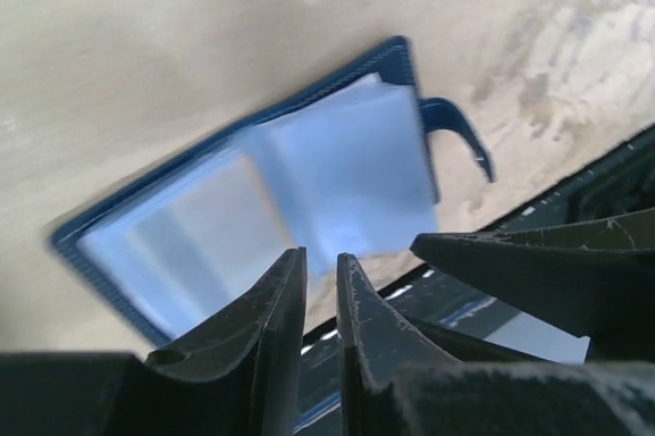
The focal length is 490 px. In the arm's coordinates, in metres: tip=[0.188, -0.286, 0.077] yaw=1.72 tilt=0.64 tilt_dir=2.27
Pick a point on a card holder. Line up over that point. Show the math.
Card holder: pixel (277, 166)
Spot straight below the gripper: (243, 177)
Offset right in the picture ≈ 0.014 m
Offset up in the picture ≈ 0.001 m
Picture right, in the arm's axes = (cos(yaw), sin(yaw)) = (cos(1.72), sin(1.72)) = (-0.149, 0.989)
Picture up, in the arm's axes = (-sin(yaw), cos(yaw)) = (-0.989, -0.149)
Move = offset right · picture right + offset up · picture up = 0.014 · (-0.149, 0.989) + 0.001 · (-0.989, -0.149) = (-0.003, 0.014) m
New position = tip + move = (0.188, -0.286) + (-0.003, 0.014) = (0.185, -0.272) m
Distance to move = √((-0.003)² + 0.014²) = 0.014 m
Lined up already (within 0.02 m)? 0.014 < 0.02, so yes
